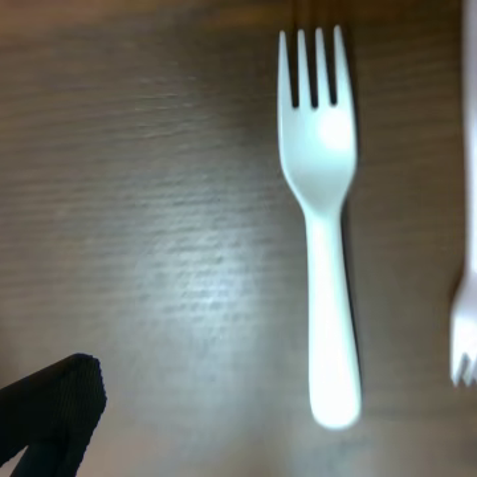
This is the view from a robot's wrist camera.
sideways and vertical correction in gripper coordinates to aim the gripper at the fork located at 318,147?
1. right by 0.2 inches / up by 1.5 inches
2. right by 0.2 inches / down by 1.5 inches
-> 1
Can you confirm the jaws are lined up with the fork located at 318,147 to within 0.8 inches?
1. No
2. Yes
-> 1
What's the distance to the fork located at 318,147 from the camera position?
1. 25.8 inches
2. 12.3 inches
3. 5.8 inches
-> 3
